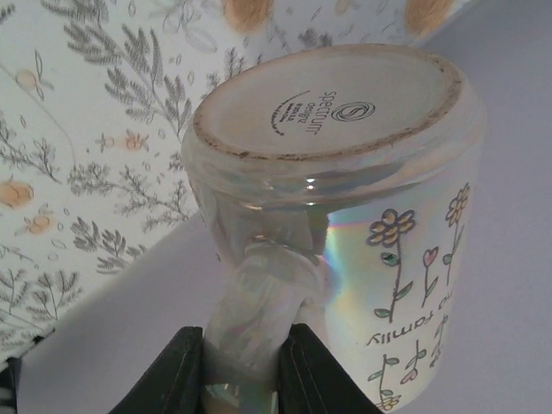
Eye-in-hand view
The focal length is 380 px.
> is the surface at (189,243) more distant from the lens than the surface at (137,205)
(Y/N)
Y
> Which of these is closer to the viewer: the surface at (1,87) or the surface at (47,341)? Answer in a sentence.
The surface at (1,87) is the nearer one.
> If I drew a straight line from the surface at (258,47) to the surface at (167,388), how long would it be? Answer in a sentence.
My estimate is 0.201 meters.
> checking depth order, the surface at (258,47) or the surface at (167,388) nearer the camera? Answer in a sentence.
That's the surface at (167,388).
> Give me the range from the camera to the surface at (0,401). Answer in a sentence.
It's about 0.318 meters away.
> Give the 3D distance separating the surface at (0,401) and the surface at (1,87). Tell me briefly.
Straight line: 0.308 meters.
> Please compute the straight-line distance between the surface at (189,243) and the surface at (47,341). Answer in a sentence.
My estimate is 0.180 meters.
